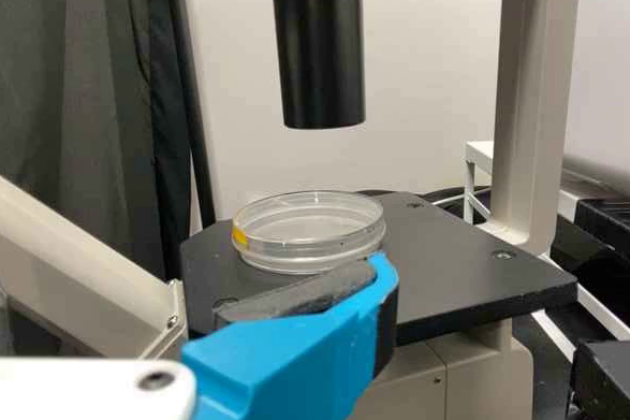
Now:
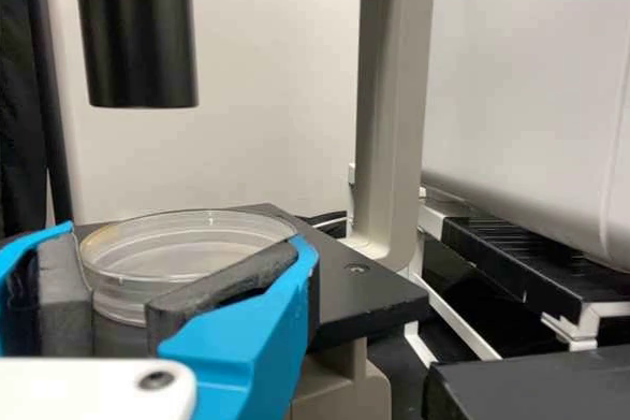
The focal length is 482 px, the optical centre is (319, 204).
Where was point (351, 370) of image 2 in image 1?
[497, 343]
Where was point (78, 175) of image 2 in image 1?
[216, 162]
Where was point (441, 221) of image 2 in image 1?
[575, 204]
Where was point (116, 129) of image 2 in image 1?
[246, 119]
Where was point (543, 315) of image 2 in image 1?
out of view
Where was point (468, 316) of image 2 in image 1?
[605, 298]
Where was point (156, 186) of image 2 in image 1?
[281, 169]
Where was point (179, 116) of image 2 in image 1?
hidden
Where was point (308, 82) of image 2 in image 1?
[424, 60]
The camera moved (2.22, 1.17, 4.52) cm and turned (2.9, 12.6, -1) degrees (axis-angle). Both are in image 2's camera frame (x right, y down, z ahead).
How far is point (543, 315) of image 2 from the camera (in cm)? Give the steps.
In image 1: out of view, so can't triangulate
Estimated depth: about 30.5 cm
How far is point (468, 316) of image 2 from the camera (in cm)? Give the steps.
In image 1: (605, 298)
Lens distortion: small
Corrected for the turn = (605, 298) rotated by (-2.9, -12.6, 1) degrees = (477, 317)
Disparity in x = 477 - 468 = 9 px, too small to triangulate
Estimated depth: about 45.8 cm
